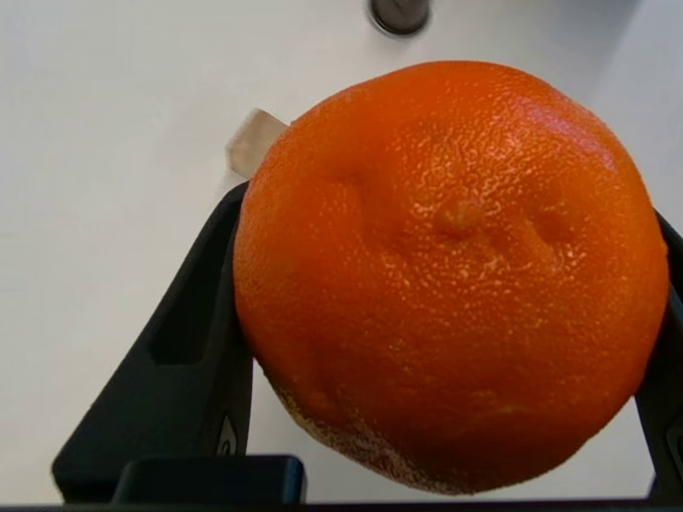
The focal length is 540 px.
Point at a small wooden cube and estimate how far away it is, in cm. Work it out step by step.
Location: (251, 143)
Edge pixels: (233, 170), (271, 115)
Apparent span = √((271 − 233)² + (170 − 115)²) = 67 px
Physical span ≈ 3.0 cm
Depth = focal length × physical span ÷ apparent span = 540 × 3.0 ÷ 67 = 24.2 cm
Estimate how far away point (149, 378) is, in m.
0.07
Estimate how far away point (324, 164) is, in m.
0.08
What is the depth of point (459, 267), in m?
0.07
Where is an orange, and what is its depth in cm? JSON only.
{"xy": [449, 269], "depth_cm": 6.7}
